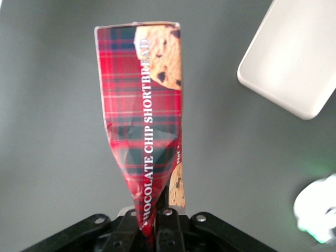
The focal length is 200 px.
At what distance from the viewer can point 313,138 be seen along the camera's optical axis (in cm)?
56.5

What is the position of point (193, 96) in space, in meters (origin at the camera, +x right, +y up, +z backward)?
(0.063, 0.086, -0.540)

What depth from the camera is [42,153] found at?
54.8 centimetres

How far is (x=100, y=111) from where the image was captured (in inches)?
21.00

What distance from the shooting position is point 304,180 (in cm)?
58.8

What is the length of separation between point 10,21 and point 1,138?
0.29 metres

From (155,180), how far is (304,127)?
0.59 metres

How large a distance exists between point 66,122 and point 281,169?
2.008 ft

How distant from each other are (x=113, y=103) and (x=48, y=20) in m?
0.53

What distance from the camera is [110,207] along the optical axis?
1.940 feet

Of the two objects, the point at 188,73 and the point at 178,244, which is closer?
the point at 178,244

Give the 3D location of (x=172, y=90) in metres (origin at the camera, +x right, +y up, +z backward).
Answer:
(0.001, 0.019, -0.101)

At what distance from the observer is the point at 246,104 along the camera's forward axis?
0.55 metres

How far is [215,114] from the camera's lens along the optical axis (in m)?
0.55

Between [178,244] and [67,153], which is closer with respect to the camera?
[178,244]

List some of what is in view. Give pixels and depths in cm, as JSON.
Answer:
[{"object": "red cookie box", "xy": [148, 126], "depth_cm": 10.2}]

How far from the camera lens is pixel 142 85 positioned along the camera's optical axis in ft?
0.33

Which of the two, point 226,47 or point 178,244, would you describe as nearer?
point 178,244
